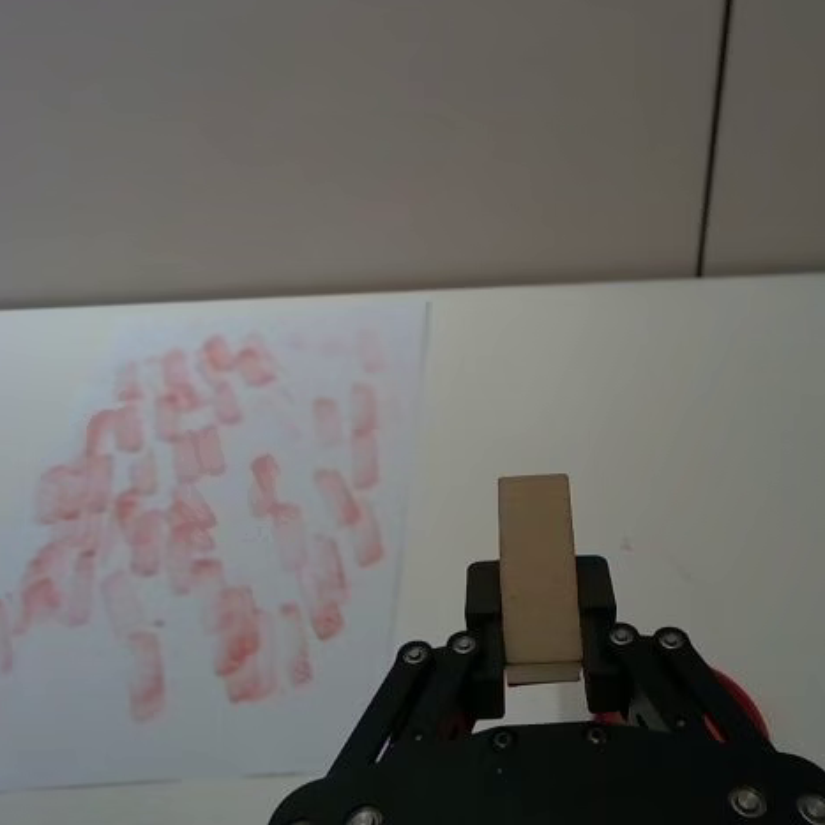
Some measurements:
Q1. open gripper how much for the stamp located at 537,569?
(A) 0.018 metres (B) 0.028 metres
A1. (A)

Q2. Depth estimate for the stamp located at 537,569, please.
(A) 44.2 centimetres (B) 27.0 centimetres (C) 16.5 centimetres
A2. (C)

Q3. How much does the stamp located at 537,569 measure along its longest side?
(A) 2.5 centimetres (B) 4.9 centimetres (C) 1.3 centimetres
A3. (B)

